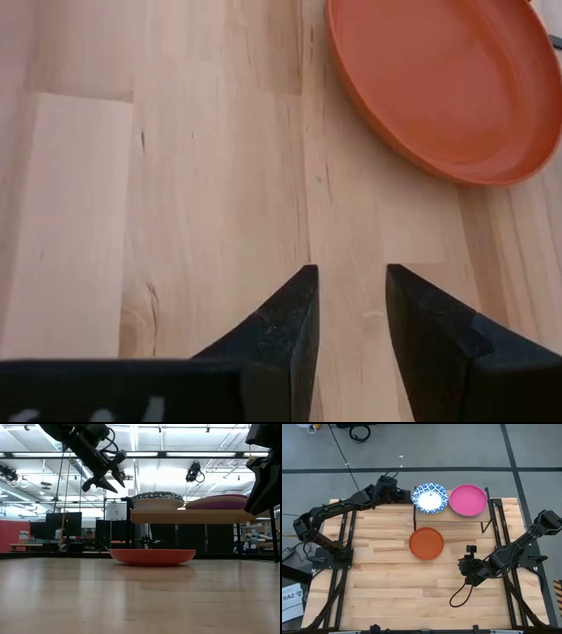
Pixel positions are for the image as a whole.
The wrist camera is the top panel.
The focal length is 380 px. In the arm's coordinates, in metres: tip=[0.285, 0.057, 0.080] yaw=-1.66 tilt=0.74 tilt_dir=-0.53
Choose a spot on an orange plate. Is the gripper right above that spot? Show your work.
Orange plate: at (452, 82)
Spot straight below the gripper: (272, 301)
Gap right in the picture ~ 0.125 m
Gap up in the picture ~ 0.159 m
Picture right, in the arm's axes = (cos(yaw), sin(yaw)) = (cos(-1.66), sin(-1.66)) = (-0.089, -0.996)
Picture up, in the arm's axes = (-sin(yaw), cos(yaw)) = (0.996, -0.089)
Move = gap right * picture right + gap up * picture up = 0.125 * (-0.089, -0.996) + 0.159 * (0.996, -0.089) = (0.147, -0.139) m
Goal = tip + move = (0.285, 0.057) + (0.147, -0.139) = (0.432, -0.082) m
Length of the move = sqrt(0.147**2 + (-0.139)**2) = 0.202 m
Lined up (within 0.02 m)? 0.202 >= 0.02, so no
